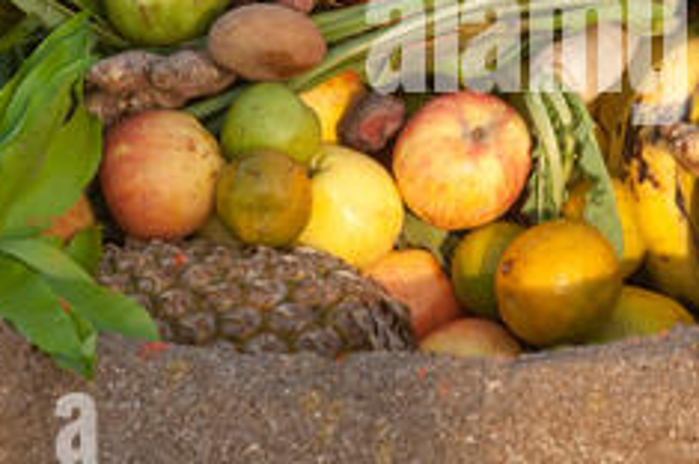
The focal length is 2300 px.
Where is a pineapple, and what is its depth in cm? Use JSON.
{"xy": [257, 298], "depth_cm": 116.5}
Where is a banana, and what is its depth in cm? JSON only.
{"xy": [673, 182], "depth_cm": 125.6}
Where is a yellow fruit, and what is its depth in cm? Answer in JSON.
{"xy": [352, 206], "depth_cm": 122.6}
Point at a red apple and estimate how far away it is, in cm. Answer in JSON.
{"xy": [462, 159], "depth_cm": 123.5}
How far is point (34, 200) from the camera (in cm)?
115.1
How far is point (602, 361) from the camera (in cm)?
108.1
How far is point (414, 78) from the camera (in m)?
1.272
